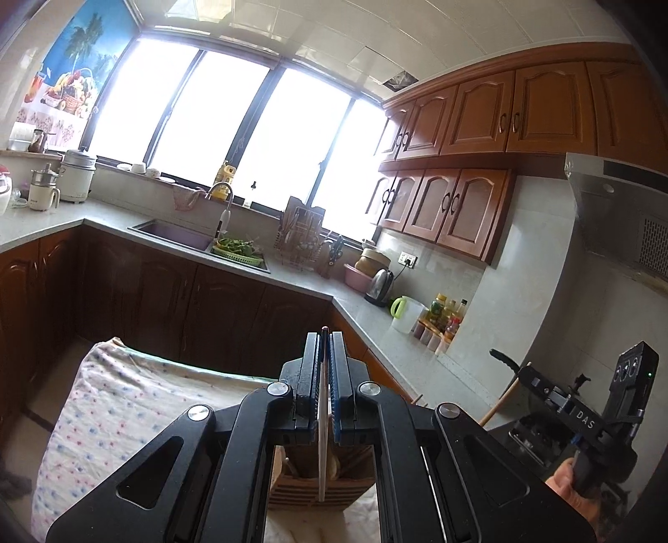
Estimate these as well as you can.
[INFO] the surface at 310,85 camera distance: 168 cm.
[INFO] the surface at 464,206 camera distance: 105 cm.
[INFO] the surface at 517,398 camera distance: 65 cm.
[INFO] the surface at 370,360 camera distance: 93 cm.
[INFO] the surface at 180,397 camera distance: 40 cm.
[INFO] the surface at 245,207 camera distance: 164 cm.
